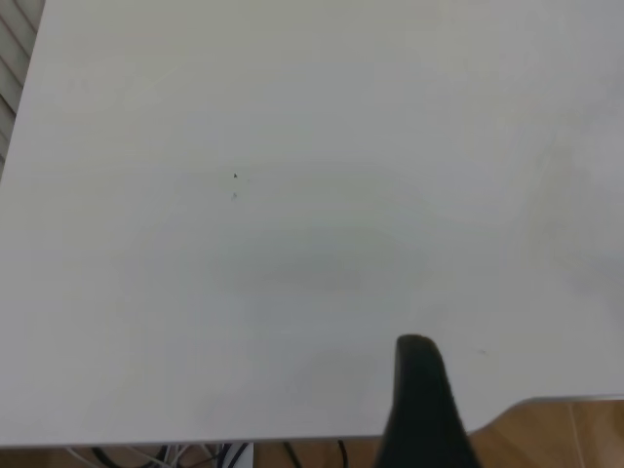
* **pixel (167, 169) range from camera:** 57.4 centimeters.
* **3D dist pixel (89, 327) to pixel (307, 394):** 19.4 centimeters.
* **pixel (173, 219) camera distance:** 55.0 centimeters.
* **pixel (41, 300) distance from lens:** 52.2 centimeters.
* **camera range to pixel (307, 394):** 47.8 centimeters.
